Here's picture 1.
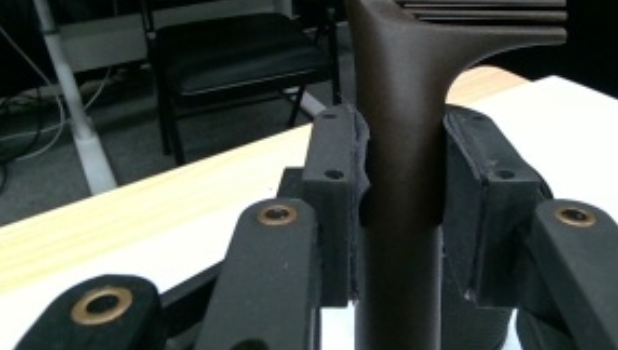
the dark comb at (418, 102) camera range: 3.8 inches
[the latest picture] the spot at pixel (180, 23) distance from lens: 56.5 inches
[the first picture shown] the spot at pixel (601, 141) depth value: 16.9 inches
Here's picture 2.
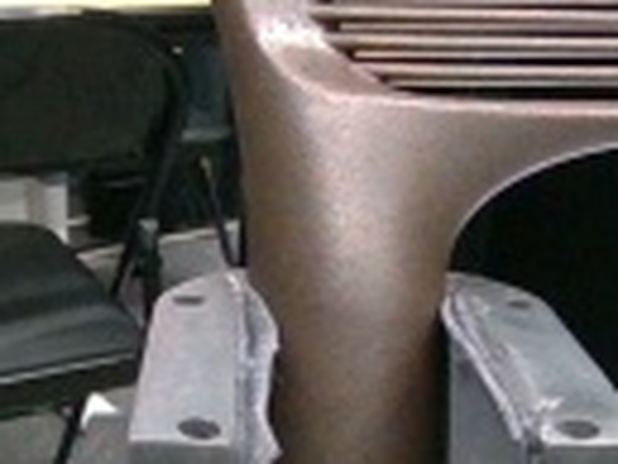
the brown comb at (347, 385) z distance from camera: 3.9 inches
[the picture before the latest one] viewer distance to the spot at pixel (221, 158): 18.2 inches
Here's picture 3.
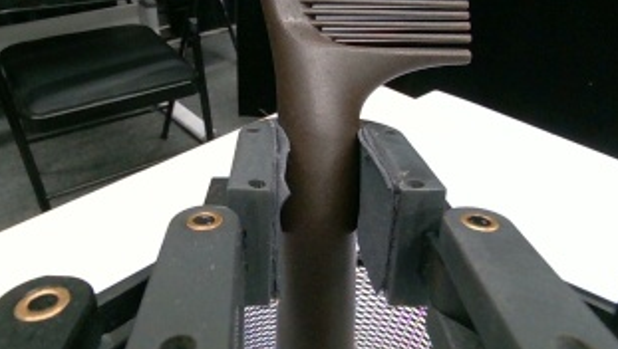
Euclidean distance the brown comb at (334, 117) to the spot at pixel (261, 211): 1.3 inches
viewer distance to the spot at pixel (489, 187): 13.7 inches
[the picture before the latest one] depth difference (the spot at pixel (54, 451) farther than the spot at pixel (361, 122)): 59.7 inches
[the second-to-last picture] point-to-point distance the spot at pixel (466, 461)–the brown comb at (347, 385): 0.5 inches
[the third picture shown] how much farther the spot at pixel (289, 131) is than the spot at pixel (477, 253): 1.3 inches
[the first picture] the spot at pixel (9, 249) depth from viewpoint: 14.6 inches
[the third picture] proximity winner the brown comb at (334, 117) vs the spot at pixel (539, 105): the brown comb at (334, 117)
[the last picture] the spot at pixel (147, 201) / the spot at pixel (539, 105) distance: 36.1 inches
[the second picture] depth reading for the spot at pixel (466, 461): 3.6 inches
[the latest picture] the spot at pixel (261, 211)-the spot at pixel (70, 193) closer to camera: the spot at pixel (261, 211)
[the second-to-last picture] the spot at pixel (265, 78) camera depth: 4.0 inches
